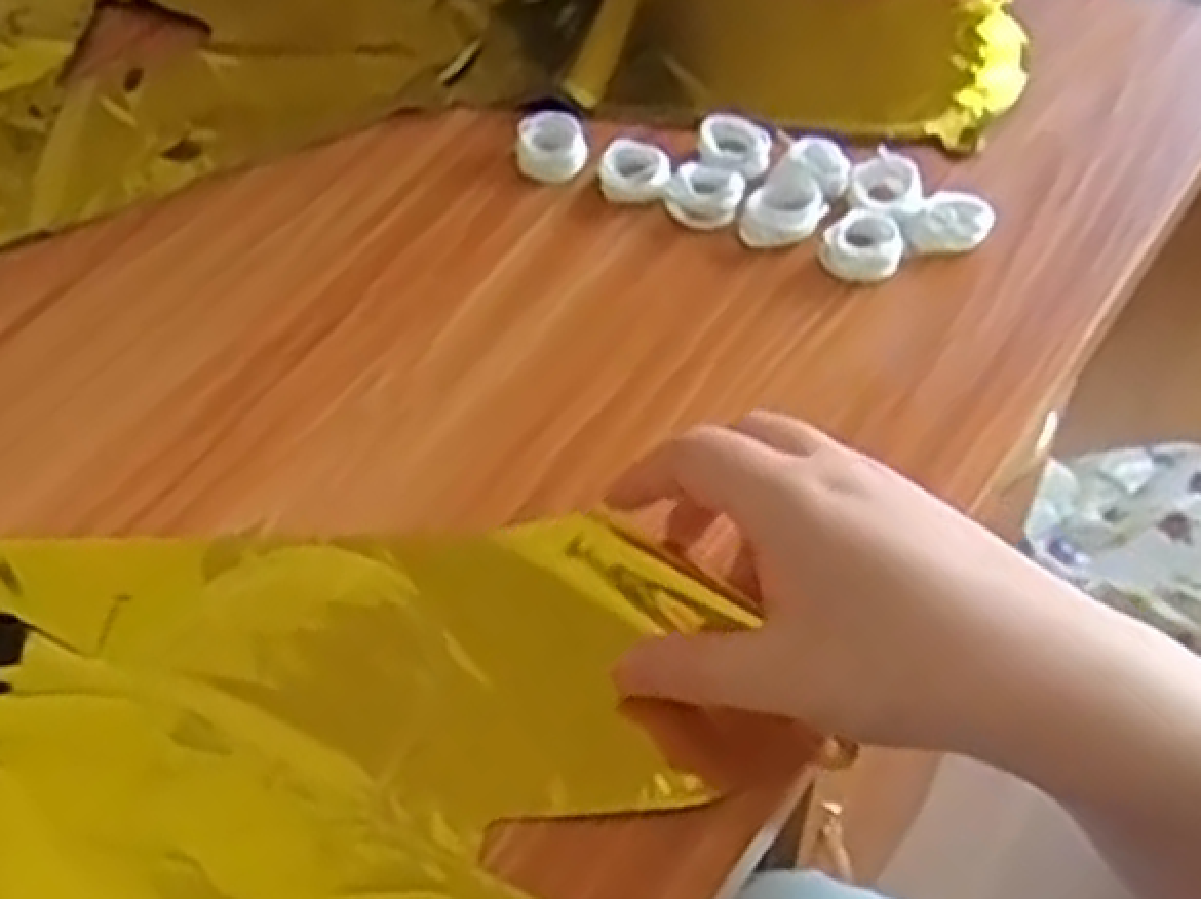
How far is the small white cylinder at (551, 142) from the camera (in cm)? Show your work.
Edges: (551, 109), (551, 184)
Actual size ≈ 3.2 cm
Size in pixels = 184 - 109 = 75 px
Focal length ≈ 1430 px
Distance = focal length · actual size / size in pixels = 1430 · 3.2 / 75 = 61.0 cm
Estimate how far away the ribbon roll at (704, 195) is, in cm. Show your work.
Edges: (665, 187), (739, 206)
Actual size ≈ 3.0 cm
Size in pixels = √((739 - 665)² + (206 - 187)²) = 76 px
Distance = focal length · actual size / size in pixels = 1430 · 3.0 / 76 = 56.4 cm
